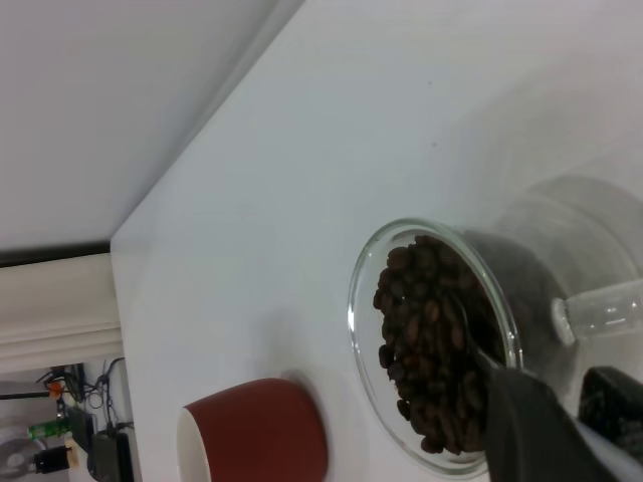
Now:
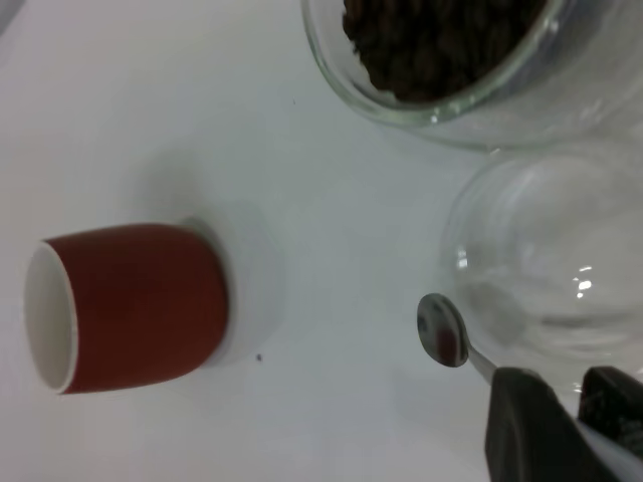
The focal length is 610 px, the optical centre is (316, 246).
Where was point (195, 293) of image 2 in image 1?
[300, 442]
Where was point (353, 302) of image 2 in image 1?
out of view
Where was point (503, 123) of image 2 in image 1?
hidden
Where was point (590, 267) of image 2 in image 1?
out of view
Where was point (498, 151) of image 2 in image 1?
hidden
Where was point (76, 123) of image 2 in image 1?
[210, 261]
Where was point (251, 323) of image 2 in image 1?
[346, 472]
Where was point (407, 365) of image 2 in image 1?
out of view
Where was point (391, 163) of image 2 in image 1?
hidden
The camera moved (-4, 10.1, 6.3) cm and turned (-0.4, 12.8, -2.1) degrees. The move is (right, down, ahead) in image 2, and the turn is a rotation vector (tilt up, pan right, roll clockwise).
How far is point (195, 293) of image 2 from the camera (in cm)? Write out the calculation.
Match in image 1: (300, 442)
Lens distortion: small
Without the rotation = (300, 442) rotated by (0.4, -12.8, 2.1) degrees = (153, 440)
Parallax in y = 440 − 293 = 147 px
Pixels from centre = 440 − 246 = 194 px
Depth = (focal length × move down − pixels from centre × move ahead) ÷ parallax = (610 × 10.1 − 194 × 6.3) ÷ 147 = (6161 − 1222.2) ÷ 147 = 4938.8 ÷ 147 = 33.6 cm
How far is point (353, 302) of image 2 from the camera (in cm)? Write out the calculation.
Match in image 1: out of view, so can't triangulate
Depth by eye ≈ 27.5 cm
